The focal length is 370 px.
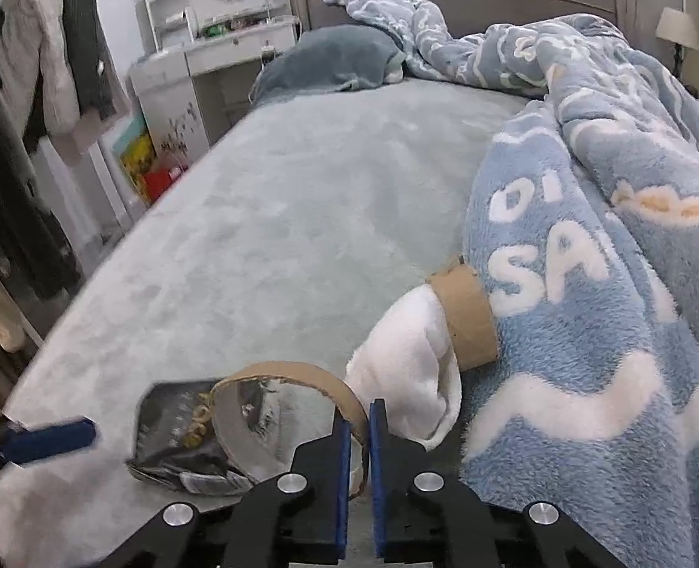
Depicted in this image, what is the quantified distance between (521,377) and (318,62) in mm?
957

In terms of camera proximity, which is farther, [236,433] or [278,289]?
[278,289]

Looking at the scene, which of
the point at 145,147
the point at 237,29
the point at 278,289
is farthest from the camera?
the point at 145,147

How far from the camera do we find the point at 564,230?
0.167 meters

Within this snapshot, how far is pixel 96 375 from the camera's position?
0.207 meters

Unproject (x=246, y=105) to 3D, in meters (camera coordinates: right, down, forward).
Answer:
(-0.514, -0.895, 1.657)

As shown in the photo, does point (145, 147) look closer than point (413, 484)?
No

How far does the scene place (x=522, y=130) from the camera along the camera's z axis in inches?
12.35

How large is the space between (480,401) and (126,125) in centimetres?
174.3

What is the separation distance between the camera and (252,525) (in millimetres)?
58

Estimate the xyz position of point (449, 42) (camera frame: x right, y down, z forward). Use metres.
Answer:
(0.250, -0.633, 0.792)

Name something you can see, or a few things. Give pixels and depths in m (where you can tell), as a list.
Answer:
- white dresser (215, 63): 1.300 m
- brown cardboard ring (294, 378)

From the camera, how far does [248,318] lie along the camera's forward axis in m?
0.229

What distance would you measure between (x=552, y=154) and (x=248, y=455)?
11.40 inches

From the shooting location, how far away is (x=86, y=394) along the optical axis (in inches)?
7.62

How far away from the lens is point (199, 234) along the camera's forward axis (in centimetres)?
33.3

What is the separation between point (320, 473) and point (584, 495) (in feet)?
0.263

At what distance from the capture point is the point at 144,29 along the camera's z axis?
4.269 ft
